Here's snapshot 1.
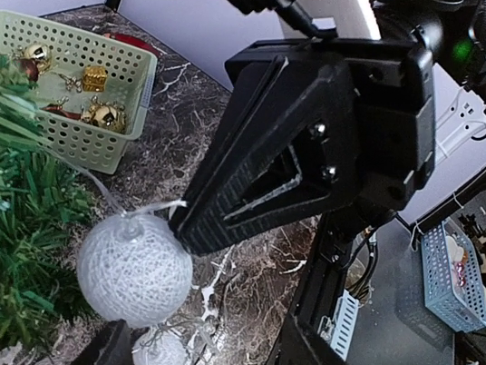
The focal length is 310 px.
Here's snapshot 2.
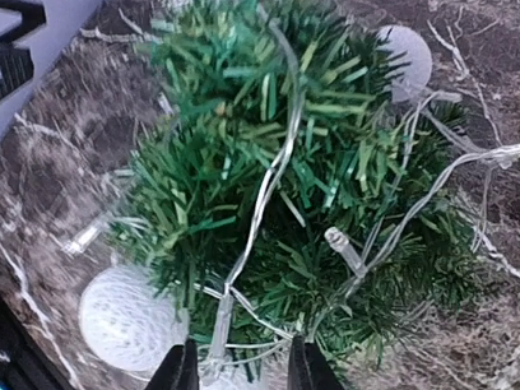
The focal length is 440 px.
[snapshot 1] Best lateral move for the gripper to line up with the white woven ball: left.
